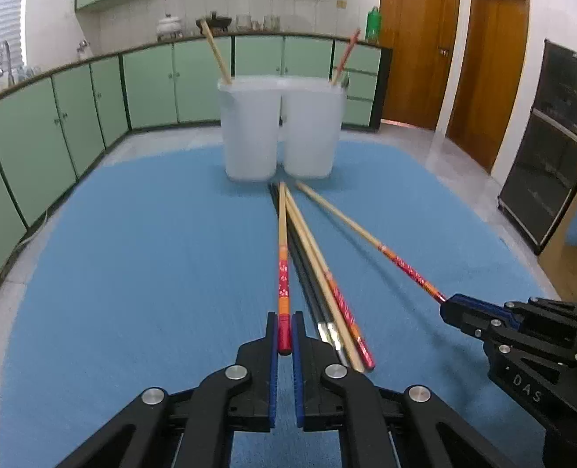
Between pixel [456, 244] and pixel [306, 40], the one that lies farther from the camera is pixel [306, 40].
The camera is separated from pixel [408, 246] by 0.9 feet.
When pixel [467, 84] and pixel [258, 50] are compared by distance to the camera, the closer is pixel [258, 50].
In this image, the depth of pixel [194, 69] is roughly 5.4 feet.
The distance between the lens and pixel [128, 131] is 6.3 feet.
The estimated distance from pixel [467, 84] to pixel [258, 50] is 6.8 feet.
